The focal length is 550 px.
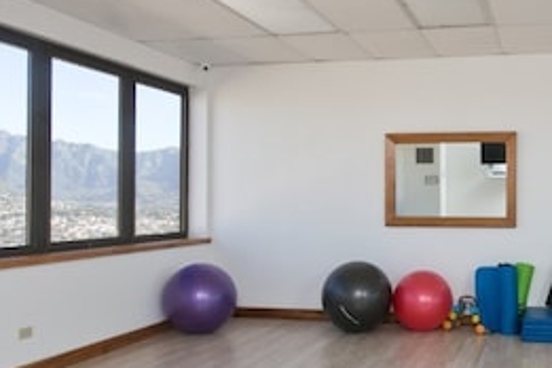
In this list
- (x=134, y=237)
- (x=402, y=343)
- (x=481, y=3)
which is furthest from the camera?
(x=134, y=237)

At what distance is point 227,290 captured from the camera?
5.60m

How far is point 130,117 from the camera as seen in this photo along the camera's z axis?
5825 mm

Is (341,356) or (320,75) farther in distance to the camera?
(320,75)

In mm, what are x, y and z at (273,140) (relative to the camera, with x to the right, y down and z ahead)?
(48, -456, 6177)

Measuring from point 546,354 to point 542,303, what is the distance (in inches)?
37.7

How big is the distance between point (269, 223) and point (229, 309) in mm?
1041

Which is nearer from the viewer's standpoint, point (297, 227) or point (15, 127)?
point (15, 127)

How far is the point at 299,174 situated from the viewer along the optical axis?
605cm

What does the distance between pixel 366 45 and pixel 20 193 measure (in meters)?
3.05

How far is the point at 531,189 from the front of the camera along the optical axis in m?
4.99

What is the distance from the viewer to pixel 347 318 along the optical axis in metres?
5.08

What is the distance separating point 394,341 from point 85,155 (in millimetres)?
3146

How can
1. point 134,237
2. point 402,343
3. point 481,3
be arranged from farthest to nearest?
1. point 134,237
2. point 402,343
3. point 481,3

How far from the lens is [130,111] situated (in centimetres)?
583

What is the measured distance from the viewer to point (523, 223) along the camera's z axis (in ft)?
16.4

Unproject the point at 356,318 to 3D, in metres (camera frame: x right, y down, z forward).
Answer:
(0.77, 1.26, 5.06)

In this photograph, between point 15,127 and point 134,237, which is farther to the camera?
point 134,237

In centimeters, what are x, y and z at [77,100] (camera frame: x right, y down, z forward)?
(-157, -69, 537)

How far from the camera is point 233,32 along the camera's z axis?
518 centimetres

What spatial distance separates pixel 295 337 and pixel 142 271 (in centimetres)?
152

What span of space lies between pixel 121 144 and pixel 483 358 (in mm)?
3840

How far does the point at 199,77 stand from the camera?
647 centimetres
